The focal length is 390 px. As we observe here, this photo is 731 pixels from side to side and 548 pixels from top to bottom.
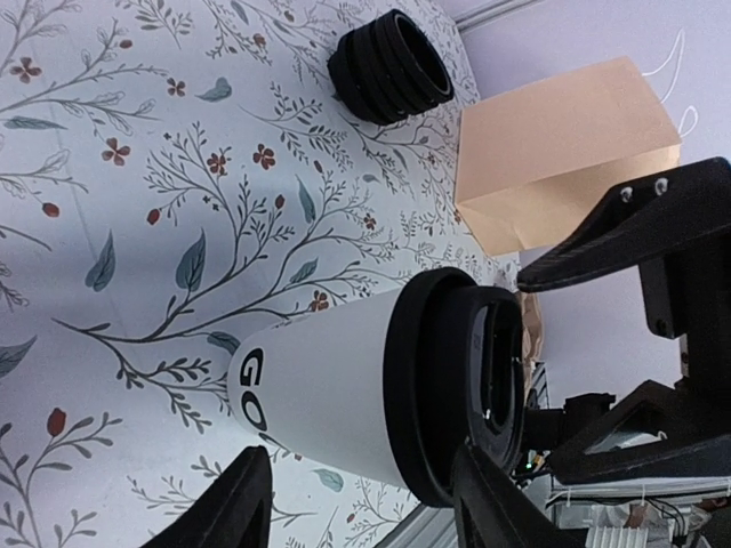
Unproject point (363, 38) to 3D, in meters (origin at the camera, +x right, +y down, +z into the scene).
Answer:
(0.001, -0.175, 0.261)

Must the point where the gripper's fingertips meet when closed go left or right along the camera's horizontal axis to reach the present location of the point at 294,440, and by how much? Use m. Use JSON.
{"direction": "left", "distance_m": 0.027}

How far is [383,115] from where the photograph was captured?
29.9 centimetres

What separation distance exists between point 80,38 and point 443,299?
0.206 m

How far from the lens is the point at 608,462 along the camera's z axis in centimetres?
10.4

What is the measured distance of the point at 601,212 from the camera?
0.129 metres

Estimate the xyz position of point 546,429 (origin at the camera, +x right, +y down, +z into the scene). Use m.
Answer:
(0.253, 0.222, 0.464)

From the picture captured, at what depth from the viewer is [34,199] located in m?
0.117

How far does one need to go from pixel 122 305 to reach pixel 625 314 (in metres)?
0.738

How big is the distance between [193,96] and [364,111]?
146 mm

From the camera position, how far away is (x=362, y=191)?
300 millimetres

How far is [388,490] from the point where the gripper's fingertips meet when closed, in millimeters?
202

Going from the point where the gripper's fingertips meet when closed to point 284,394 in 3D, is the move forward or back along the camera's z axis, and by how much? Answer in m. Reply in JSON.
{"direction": "forward", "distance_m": 0.047}

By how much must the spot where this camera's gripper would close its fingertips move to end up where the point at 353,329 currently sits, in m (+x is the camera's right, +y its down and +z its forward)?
(-0.003, -0.032, 0.034)

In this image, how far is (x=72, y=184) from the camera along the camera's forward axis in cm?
13.1

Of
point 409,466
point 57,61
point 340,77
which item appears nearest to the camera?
point 409,466

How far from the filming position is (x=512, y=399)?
5.25 inches

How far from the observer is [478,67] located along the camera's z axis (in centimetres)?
72.6

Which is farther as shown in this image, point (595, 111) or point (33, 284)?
point (595, 111)

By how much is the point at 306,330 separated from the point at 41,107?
15.4 cm

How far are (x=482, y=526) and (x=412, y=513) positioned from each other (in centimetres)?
25.4

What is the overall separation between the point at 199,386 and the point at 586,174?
394 mm

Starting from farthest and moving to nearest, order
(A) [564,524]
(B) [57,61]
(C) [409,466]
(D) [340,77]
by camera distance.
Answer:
(A) [564,524], (D) [340,77], (B) [57,61], (C) [409,466]

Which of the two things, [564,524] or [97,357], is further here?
[564,524]

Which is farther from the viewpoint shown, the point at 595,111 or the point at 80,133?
the point at 595,111

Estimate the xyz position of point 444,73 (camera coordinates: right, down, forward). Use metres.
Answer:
(0.073, -0.172, 0.310)

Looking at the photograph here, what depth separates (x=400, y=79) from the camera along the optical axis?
261mm
